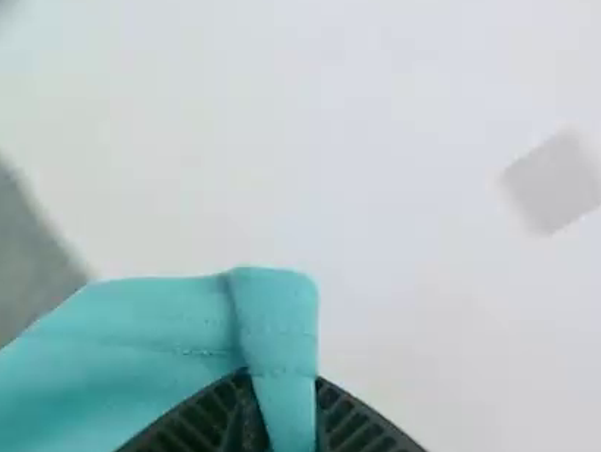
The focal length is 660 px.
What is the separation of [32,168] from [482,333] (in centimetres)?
43.3

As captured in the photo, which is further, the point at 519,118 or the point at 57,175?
the point at 57,175

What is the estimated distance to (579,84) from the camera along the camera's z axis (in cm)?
48.4

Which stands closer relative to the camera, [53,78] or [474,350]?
[474,350]

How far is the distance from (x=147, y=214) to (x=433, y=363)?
0.281 metres

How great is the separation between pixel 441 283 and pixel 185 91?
0.879 ft

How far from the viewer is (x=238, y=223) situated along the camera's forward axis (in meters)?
0.562

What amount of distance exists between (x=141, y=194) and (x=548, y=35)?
0.359 meters

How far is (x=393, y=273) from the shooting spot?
0.522m

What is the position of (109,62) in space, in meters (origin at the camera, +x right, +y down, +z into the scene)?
(-0.164, -0.140, 0.586)

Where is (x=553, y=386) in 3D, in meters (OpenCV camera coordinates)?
(0.192, 0.122, 0.488)

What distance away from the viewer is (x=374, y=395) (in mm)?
545

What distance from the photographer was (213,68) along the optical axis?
1.848 feet

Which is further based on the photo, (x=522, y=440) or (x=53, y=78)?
(x=53, y=78)

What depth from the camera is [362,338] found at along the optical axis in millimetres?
532

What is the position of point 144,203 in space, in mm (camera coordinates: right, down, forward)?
(-138, -20, 595)

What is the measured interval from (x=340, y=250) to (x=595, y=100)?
0.727 feet

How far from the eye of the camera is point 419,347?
517 millimetres

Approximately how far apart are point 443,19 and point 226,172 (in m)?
0.212

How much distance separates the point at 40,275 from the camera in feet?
1.822

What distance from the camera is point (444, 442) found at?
1.730 feet
